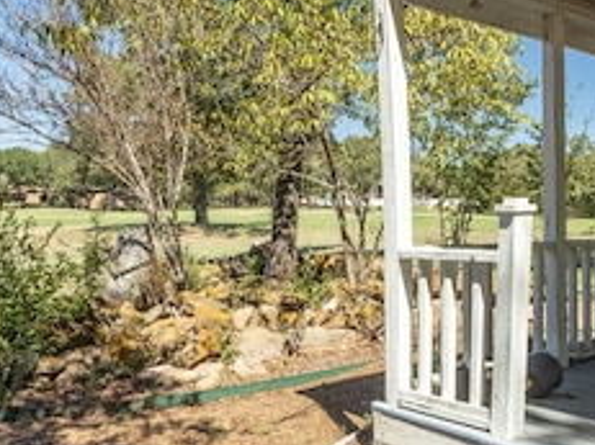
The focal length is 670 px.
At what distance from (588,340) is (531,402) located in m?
1.35

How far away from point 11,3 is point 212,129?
219cm

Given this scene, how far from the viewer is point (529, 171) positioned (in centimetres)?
1013

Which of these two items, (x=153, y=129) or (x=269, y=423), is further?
(x=153, y=129)

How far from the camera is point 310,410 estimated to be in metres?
5.39

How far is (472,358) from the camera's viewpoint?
3300 mm

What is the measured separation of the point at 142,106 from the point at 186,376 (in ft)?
9.22

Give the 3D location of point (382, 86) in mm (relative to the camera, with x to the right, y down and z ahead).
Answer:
(503, -757, 3739)

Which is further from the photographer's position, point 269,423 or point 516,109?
point 516,109

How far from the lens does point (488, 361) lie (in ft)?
16.2

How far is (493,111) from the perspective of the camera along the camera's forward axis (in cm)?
813

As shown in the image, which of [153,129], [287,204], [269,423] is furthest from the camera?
[287,204]

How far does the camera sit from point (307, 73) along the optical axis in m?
7.60

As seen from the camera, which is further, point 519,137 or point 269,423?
point 519,137

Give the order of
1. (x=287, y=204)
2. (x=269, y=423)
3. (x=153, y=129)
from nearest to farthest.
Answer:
(x=269, y=423) → (x=153, y=129) → (x=287, y=204)

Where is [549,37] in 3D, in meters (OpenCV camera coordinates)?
(1.77, -1.29, 4.44)

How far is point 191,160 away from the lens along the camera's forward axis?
8.35 metres

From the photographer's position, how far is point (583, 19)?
460cm

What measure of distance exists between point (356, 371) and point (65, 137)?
3.90 m

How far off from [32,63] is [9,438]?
3748 millimetres

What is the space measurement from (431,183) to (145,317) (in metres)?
3.94

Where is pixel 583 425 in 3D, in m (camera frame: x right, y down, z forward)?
(1.48, 1.05, 3.20)

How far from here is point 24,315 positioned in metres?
6.44
